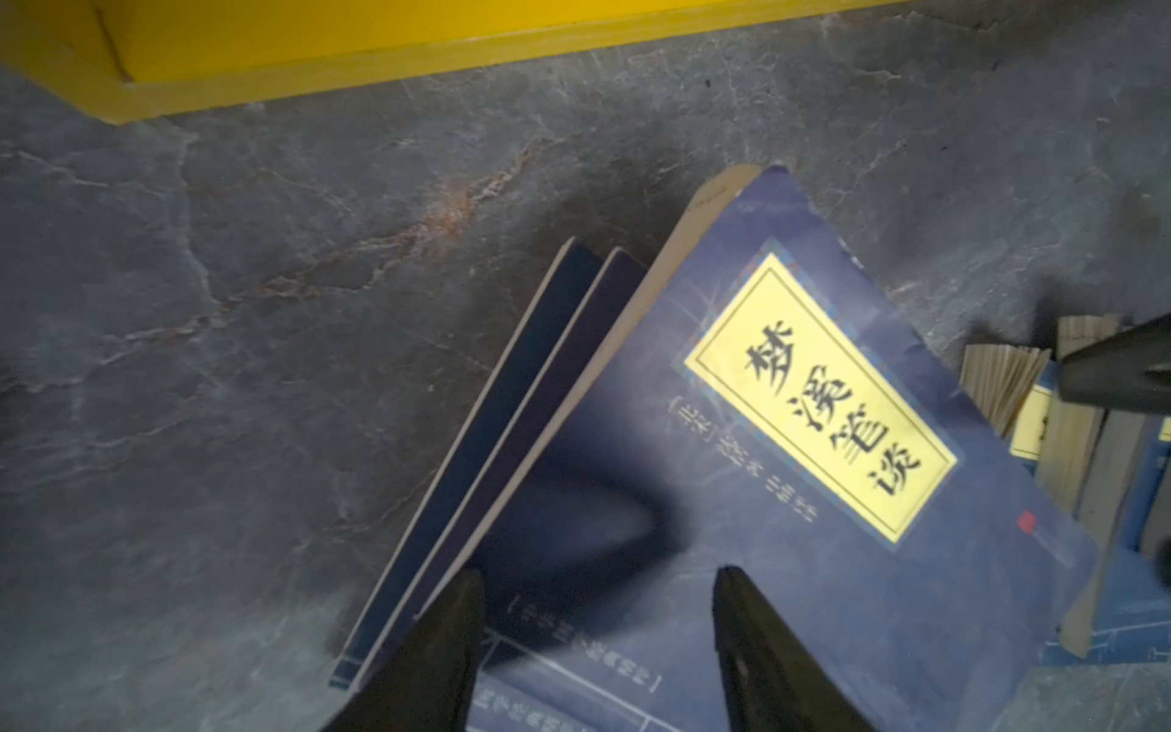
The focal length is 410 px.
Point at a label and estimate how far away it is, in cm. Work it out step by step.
Position in the image: (774, 354)
Endpoints: (786, 452), (867, 358)
Apparent size = √((867 - 786)² + (452 - 358)²) = 124 px
Physical size ≈ 3.1 cm
Distance from the camera = focal length × physical size / apparent size = 410 × 3.1 / 124 = 10.2 cm
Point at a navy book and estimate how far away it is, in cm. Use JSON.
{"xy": [575, 265], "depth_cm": 11.5}
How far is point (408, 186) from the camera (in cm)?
11.7
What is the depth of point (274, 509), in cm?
11.0
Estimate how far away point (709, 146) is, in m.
0.143
